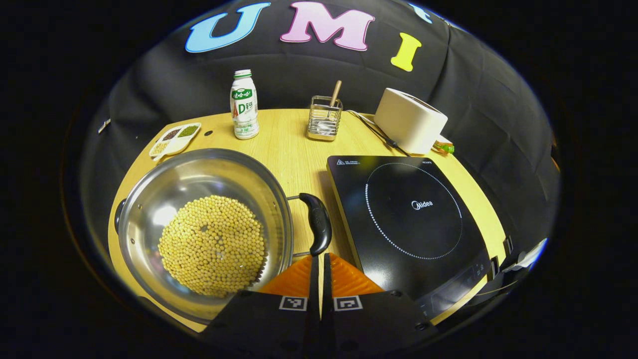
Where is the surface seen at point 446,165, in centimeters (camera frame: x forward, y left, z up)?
(36.8, -38.7, 5.7)

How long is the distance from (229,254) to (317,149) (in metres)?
0.305

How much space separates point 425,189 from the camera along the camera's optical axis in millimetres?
226

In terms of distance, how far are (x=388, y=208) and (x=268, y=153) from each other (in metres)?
0.276

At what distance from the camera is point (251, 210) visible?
218 mm

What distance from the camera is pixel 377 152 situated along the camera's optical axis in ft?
1.260

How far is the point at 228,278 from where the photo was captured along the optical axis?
147 mm

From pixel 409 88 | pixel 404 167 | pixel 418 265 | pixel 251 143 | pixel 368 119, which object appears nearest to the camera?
pixel 418 265

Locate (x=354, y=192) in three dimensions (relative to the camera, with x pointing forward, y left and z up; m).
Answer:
(0.214, -0.048, -0.015)

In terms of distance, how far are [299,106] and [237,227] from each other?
1.964 ft

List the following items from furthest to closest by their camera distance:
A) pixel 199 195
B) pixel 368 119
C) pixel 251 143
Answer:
pixel 368 119 → pixel 251 143 → pixel 199 195

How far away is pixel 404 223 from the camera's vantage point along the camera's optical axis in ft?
0.600

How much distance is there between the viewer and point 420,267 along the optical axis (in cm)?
13.8

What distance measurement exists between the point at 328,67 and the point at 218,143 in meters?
0.523

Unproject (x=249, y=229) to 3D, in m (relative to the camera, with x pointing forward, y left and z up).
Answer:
(0.201, 0.098, -0.075)

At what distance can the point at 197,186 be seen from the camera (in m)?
0.217

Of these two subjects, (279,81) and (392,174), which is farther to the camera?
(279,81)

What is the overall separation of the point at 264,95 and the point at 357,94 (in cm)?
40.3

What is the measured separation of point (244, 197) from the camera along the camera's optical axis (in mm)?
225

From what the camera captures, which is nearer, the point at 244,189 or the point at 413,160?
the point at 244,189

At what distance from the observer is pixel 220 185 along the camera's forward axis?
228mm

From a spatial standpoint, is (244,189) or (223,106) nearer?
(244,189)

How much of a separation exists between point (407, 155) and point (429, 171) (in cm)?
12.5
